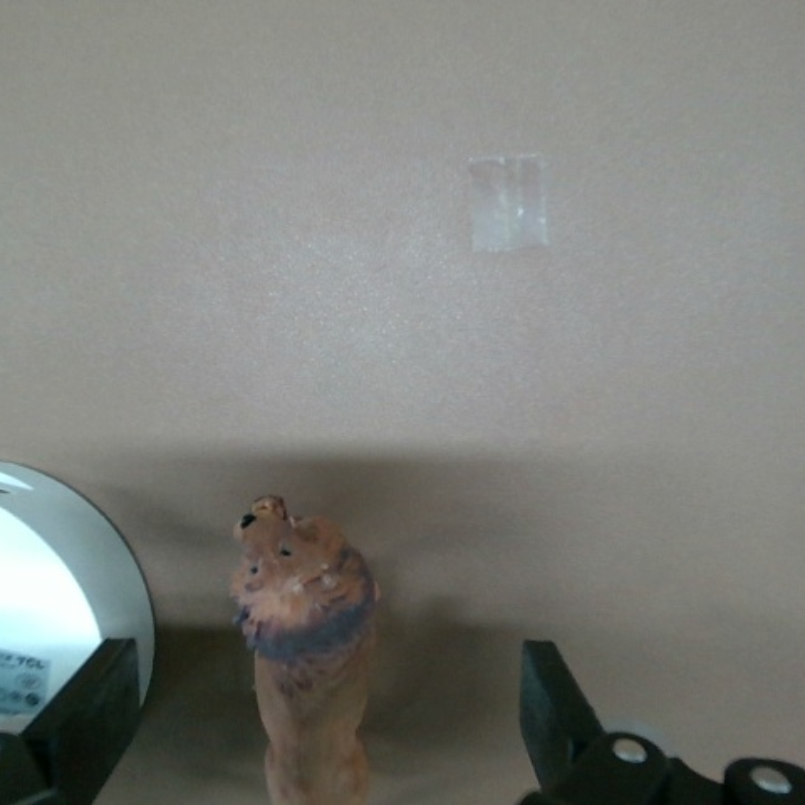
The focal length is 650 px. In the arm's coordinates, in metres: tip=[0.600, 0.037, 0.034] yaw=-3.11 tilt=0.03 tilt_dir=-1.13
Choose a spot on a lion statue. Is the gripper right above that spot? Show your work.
Lion statue: at (309, 663)
Going straight down, the gripper lands at: (331, 655)
Gap right in the image ≈ -0.003 m
Gap up in the image ≈ 0.008 m
Image right, in the arm's axes = (cos(yaw), sin(yaw)) = (cos(-3.11), sin(-3.11)) = (-1.000, -0.032)
Image up, in the arm's axes = (-sin(yaw), cos(yaw)) = (0.032, -1.000)
Move = gap right × image right + gap up × image up = -0.003 × (-1.000, -0.032) + 0.008 × (0.032, -1.000) = (0.003, -0.008) m
Target = tip + move = (0.600, 0.037) + (0.003, -0.008) = (0.603, 0.029) m
Length of the move = √(0.003² + (-0.008)²) = 0.009 m
Lined up (within 0.02 m)? 0.009 < 0.02, so yes
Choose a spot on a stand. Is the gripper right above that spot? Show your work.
Stand: at (15, 571)
Going straight down, the gripper lands at: (331, 655)
Gap right in the image ≈ -0.086 m
Gap up in the image ≈ 0.019 m
Image right, in the arm's axes = (cos(yaw), sin(yaw)) = (cos(-3.11), sin(-3.11)) = (-1.000, -0.032)
Image up, in the arm's axes = (-sin(yaw), cos(yaw)) = (0.032, -1.000)
Move = gap right × image right + gap up × image up = -0.086 × (-1.000, -0.032) + 0.019 × (0.032, -1.000) = (0.087, -0.016) m
Target = tip + move = (0.600, 0.037) + (0.087, -0.016) = (0.687, 0.021) m
Length of the move = √(0.087² + (-0.016)²) = 0.088 m
Lined up (within 0.02 m)? 0.088 ≥ 0.02, so no
